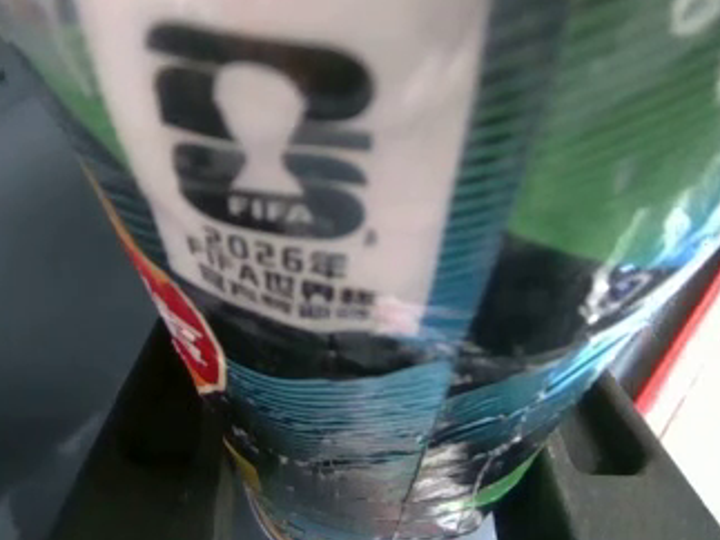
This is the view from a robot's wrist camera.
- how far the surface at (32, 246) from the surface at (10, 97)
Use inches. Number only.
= 3.5
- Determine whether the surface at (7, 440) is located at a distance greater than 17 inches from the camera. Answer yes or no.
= No
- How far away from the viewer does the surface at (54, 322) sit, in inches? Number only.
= 10.7
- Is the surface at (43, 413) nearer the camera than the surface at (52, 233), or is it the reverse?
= surface at (43, 413)
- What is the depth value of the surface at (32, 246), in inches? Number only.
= 11.5
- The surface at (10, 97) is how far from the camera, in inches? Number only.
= 13.1
